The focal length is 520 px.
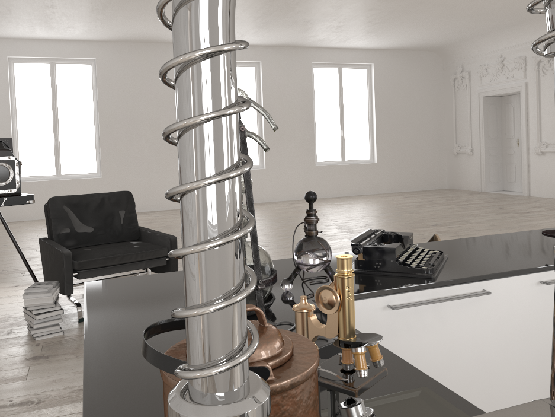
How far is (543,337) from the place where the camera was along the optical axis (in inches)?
74.2

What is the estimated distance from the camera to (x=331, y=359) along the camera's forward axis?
816 mm

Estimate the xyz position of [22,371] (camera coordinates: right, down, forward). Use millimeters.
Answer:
(-1597, 1014, 3361)

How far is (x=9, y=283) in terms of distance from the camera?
5.66 metres

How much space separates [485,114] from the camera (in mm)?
13149

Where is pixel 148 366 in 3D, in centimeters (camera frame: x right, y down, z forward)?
(-27, 33, 113)

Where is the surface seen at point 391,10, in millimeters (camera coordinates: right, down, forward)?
(2134, -3703, 9557)

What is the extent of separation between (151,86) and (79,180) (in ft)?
8.55

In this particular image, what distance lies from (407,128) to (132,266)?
11.1 metres

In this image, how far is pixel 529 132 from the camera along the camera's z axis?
1182 cm

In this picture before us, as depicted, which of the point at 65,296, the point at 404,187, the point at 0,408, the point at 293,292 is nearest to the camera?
the point at 293,292

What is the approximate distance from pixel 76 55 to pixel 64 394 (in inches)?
381

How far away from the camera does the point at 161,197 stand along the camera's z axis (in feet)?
39.5

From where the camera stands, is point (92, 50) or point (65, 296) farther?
point (92, 50)

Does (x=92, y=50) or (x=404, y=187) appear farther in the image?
(x=404, y=187)

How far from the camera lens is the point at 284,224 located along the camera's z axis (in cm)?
913

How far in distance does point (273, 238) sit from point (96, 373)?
6.66 m

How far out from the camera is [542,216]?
8872 mm

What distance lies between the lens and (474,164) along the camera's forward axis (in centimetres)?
1363

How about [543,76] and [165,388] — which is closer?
[165,388]

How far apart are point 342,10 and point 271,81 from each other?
355 centimetres

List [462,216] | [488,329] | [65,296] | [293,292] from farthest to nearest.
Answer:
[462,216] > [65,296] > [488,329] > [293,292]

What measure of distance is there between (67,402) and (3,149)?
2.35 meters
